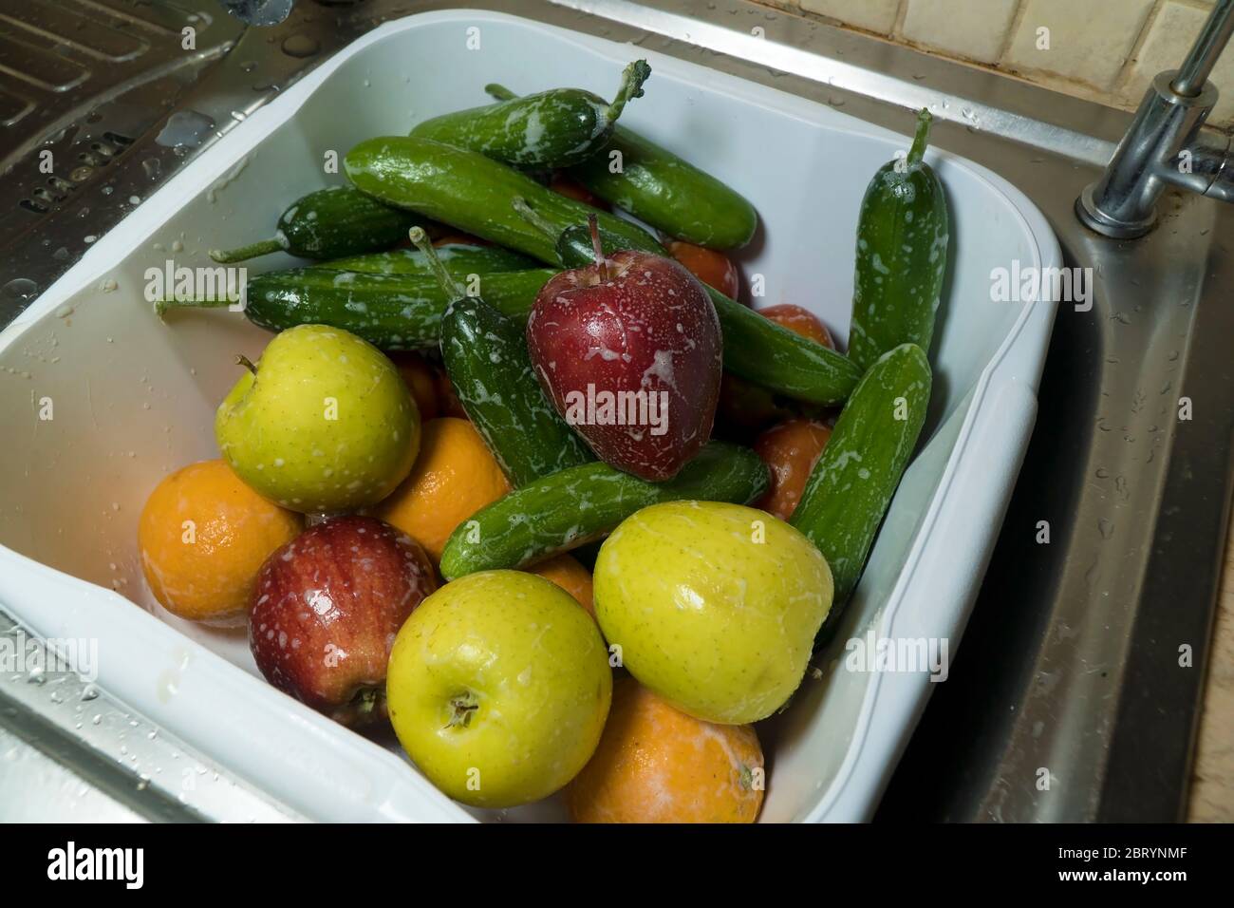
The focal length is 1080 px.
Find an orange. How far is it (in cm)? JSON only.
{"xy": [667, 766], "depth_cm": 34.4}
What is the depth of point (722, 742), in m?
0.35
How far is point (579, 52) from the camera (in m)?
0.47
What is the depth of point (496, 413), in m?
0.39
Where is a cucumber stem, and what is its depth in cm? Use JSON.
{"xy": [189, 304], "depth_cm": 41.4}
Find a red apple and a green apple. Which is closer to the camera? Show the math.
Red apple: at (630, 357), depth ≈ 34.2 cm
Green apple: at (500, 687), depth ≈ 31.0 cm
Depths: 31.0 < 34.2
Closer: green apple
